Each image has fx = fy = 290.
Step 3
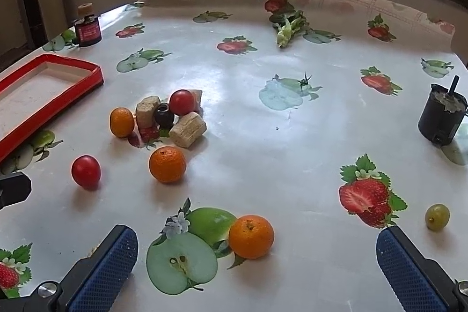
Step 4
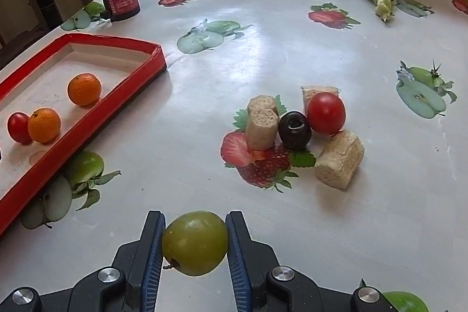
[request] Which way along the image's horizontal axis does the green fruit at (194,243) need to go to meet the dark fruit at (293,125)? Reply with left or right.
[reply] right
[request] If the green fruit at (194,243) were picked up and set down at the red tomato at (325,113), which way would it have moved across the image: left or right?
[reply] right
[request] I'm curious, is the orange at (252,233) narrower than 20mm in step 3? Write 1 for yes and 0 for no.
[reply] 0
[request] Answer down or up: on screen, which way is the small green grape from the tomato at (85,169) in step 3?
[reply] down
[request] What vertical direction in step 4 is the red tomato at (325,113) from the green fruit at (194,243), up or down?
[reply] up
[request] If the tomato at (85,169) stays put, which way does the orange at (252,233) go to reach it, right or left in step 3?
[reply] left
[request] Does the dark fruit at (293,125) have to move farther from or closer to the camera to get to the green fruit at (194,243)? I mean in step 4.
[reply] closer
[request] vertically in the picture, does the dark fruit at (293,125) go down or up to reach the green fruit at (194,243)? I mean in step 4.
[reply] down
